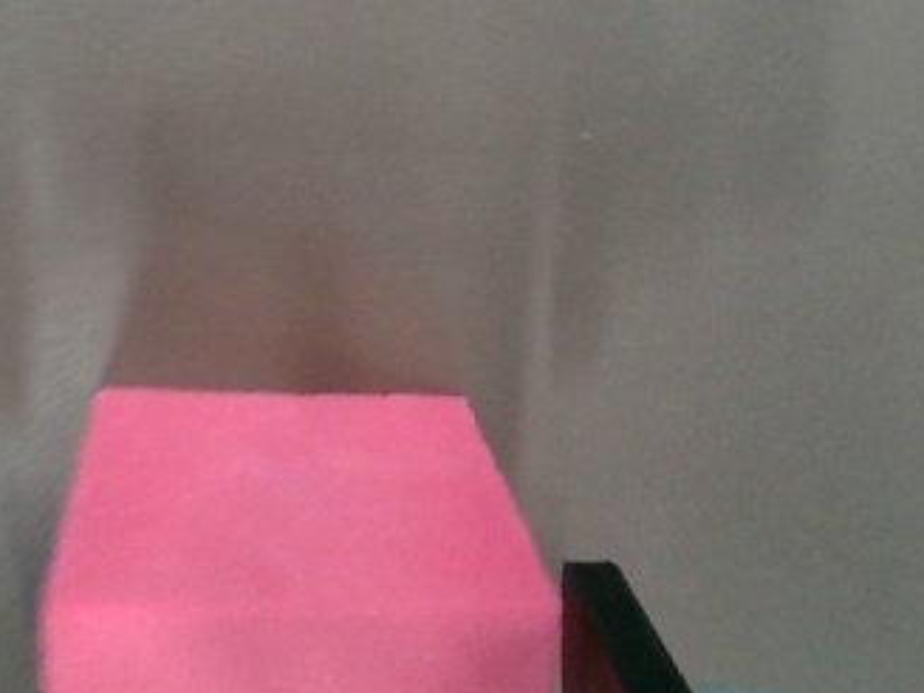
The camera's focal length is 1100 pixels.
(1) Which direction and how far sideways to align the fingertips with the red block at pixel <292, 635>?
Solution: 0.008 m right
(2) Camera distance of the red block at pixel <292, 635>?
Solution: roughly 0.124 m
